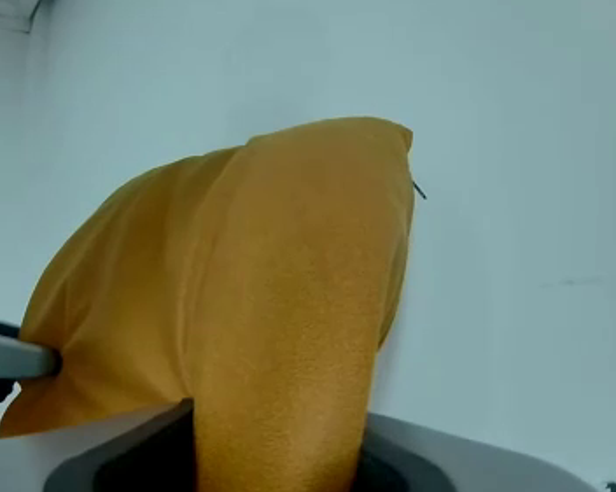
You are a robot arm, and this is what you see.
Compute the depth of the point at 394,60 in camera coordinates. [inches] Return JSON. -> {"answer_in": 13.9}
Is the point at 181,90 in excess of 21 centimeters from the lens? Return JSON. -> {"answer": true}
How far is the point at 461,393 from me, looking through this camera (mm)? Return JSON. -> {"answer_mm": 374}
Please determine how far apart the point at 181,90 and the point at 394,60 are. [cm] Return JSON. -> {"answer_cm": 41.9}
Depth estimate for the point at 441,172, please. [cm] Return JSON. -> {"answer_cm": 36.4}
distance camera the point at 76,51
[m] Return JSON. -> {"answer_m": 0.592}
